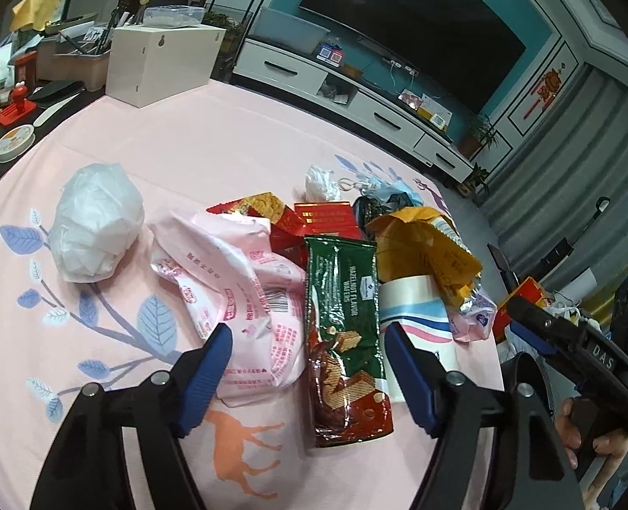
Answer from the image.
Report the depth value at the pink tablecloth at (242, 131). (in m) 0.325 m
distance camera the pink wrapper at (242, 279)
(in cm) 13.4 cm
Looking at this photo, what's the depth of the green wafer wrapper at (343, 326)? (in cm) 13.5 cm
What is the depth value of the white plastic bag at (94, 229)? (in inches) 3.9 in
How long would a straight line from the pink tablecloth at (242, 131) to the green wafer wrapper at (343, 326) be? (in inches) 12.1 in
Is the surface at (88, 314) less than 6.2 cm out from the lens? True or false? false
